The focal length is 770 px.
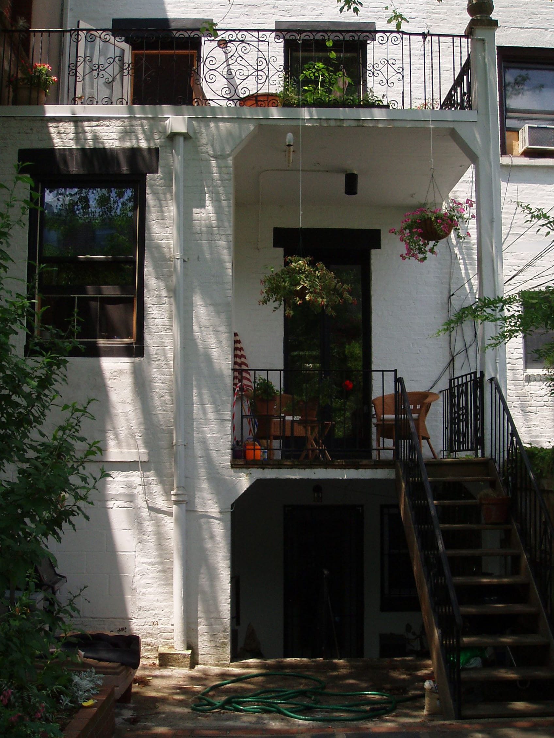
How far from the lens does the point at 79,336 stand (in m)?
8.44

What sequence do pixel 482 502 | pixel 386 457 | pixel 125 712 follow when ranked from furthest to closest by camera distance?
pixel 386 457 > pixel 482 502 > pixel 125 712

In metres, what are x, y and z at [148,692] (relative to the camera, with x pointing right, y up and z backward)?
(-1.11, -2.81, -6.65)

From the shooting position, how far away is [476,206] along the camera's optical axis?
910 centimetres

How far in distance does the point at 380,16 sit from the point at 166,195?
15.1 ft

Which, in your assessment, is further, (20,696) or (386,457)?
(386,457)

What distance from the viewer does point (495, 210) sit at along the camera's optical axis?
8.45 meters

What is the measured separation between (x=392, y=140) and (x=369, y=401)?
3.31 meters

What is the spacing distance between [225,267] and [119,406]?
6.19 feet

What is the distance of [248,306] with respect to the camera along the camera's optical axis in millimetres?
10155

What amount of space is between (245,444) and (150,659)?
8.18ft

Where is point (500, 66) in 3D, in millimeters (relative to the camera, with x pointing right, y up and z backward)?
(3169, 4293, -10952)

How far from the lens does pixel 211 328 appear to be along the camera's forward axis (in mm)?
8332

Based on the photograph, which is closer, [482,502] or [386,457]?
[482,502]

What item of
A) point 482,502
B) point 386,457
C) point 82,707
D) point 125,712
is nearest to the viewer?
point 82,707

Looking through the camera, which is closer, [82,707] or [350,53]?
[82,707]

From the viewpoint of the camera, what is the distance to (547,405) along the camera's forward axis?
10.1 m

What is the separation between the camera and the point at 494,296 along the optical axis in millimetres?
8344

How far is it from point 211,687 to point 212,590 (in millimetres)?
1263

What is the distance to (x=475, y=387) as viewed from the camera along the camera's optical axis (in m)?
8.47

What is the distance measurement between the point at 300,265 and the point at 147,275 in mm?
1654

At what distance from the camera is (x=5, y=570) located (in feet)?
12.1

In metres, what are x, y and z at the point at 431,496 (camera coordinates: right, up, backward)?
(1.35, -1.12, -6.73)
